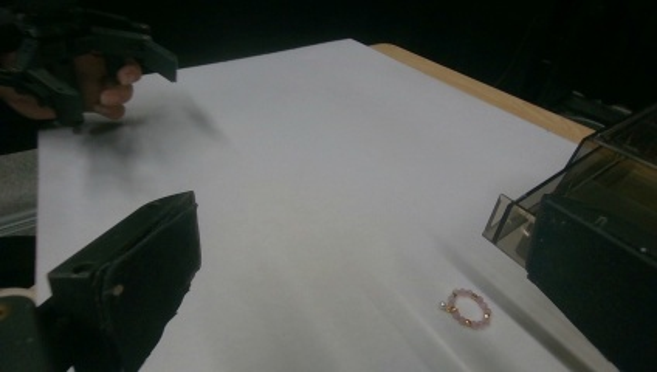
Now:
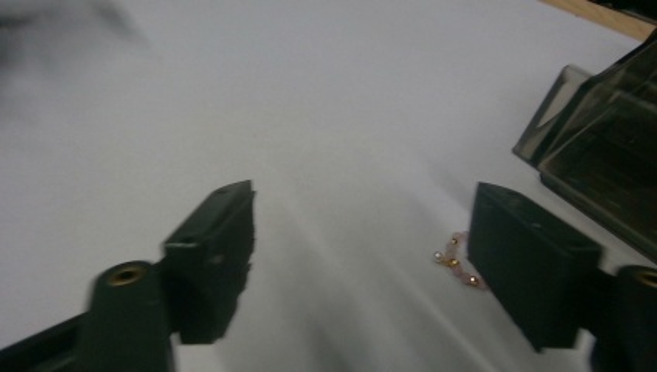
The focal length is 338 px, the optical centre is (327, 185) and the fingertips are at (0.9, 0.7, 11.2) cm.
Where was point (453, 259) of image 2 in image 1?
[453, 307]
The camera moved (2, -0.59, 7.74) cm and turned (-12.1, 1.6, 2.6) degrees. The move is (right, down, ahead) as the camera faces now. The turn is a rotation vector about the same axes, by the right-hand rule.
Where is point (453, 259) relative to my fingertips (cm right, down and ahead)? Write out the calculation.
Match in image 1: (453, 307)
Lens distortion: small
With the camera's turn undone = (453, 307) rotated by (12.1, -1.6, -2.6) degrees = (440, 225)
Shift in y = 225 - 259 = -34 px
Pixels from centre = 225 - 185 = 40 px
Depth = (focal length * move down - pixels from centre * move ahead) / shift = (338 * (-0.59) - 40 * 7.74) / (-34) = (-199.42 - 309.6) / (-34) = -509.02 / (-34) = 15.0 cm
Right of the camera = (x - centre x) * depth / focal length = (453 - 327) * 15.0 / 338 = 5.6 cm
Down from the camera = (y - centre y) * depth / focal length = (259 - 185) * 15.0 / 338 = 3.3 cm
Offset = (right, down, depth) - fingertips = (5.6, 3.3, 15.0) - (0.9, 0.7, 11.2) = (4.7, 2.6, 3.8) cm
Would the fingertips close on that exact spot? no
